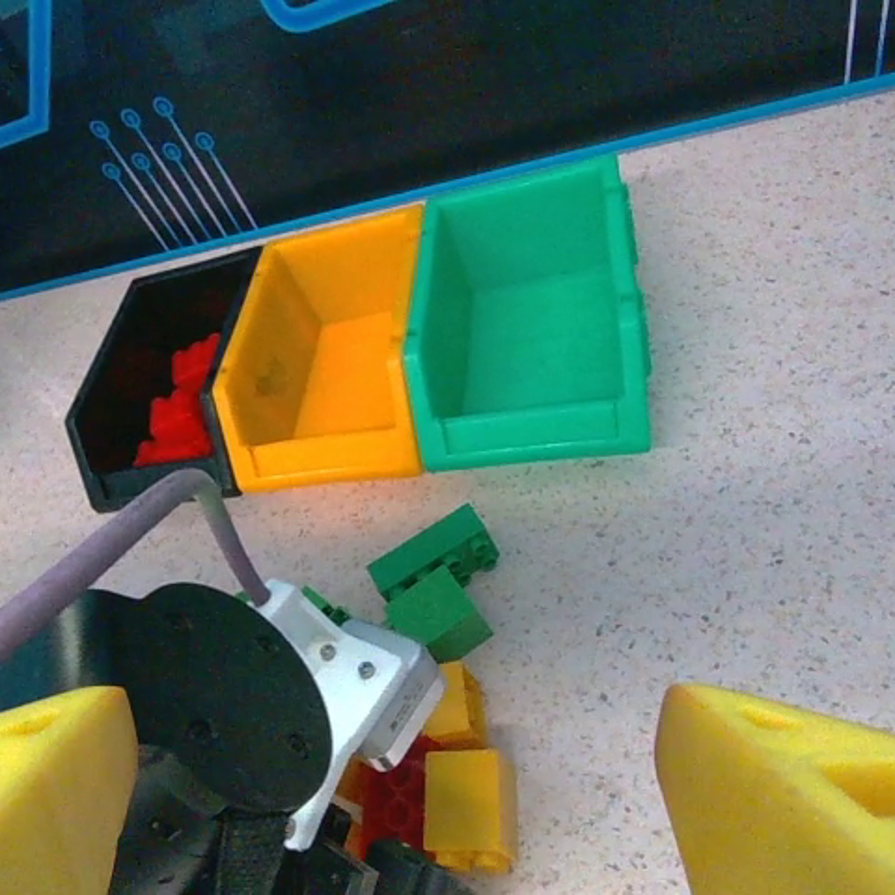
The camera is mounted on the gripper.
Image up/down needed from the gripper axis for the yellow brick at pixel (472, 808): down
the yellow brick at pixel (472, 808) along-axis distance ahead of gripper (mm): 133
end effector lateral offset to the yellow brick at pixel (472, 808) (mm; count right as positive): +34
